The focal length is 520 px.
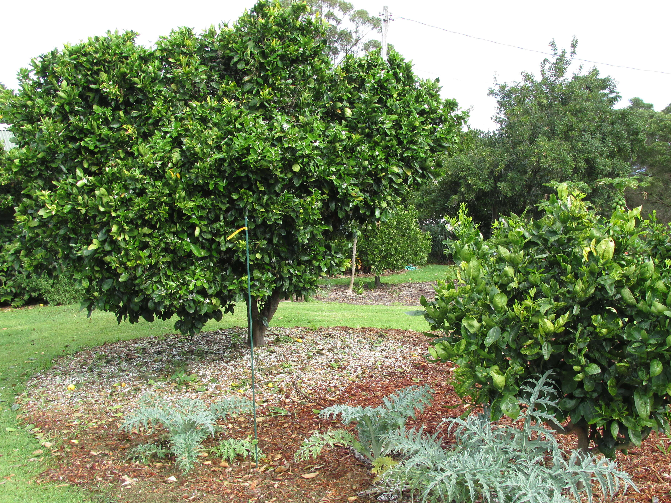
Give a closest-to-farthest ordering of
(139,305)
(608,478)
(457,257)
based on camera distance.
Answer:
(608,478)
(457,257)
(139,305)

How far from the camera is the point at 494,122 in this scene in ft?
66.3

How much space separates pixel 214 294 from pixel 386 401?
231 cm

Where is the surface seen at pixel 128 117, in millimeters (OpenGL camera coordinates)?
(-1932, 1249, -4924)

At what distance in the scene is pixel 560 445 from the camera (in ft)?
11.6

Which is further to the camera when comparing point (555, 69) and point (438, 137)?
point (555, 69)

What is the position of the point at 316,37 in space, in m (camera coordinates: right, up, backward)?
(-0.19, 2.19, -5.38)

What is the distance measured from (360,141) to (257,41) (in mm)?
1415

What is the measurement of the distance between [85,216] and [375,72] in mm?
3077

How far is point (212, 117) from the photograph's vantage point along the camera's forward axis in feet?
15.4

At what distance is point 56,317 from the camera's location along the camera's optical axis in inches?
398

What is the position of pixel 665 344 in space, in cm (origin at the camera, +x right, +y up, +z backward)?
(153, -43, -234)

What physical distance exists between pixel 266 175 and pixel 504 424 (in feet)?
9.51

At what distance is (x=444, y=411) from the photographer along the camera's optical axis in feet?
14.0

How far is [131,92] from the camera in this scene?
16.5 feet

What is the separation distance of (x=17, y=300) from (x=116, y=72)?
8.59 meters

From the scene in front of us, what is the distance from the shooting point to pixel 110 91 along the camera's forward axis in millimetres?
4810

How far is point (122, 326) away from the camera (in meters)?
8.65

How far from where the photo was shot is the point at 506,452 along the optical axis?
2.75 m

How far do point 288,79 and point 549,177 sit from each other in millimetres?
15295

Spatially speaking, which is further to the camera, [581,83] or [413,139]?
[581,83]

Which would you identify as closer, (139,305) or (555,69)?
(139,305)

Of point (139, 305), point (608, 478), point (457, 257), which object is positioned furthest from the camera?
point (139, 305)
